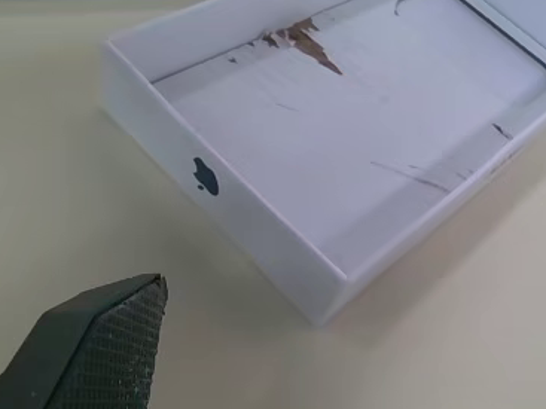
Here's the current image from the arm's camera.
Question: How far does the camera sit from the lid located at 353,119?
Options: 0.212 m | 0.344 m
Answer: 0.212 m

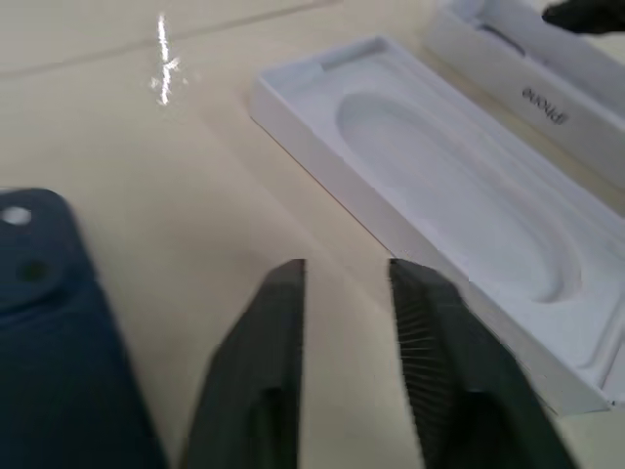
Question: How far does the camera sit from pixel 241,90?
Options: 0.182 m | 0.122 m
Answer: 0.182 m

